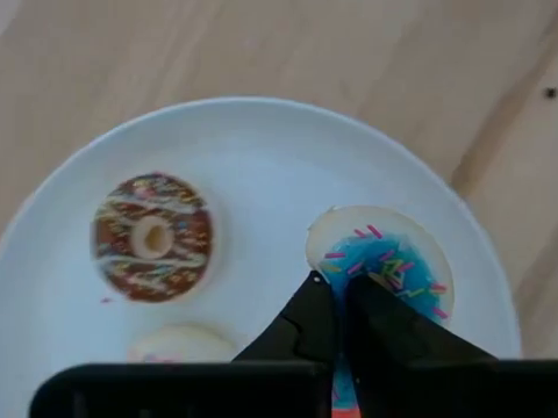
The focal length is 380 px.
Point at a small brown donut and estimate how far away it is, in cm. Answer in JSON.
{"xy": [152, 233], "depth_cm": 13.5}
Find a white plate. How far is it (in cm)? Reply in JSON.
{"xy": [279, 158], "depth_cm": 13.9}
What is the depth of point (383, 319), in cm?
7.2
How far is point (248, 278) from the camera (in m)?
0.144
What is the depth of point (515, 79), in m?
0.149
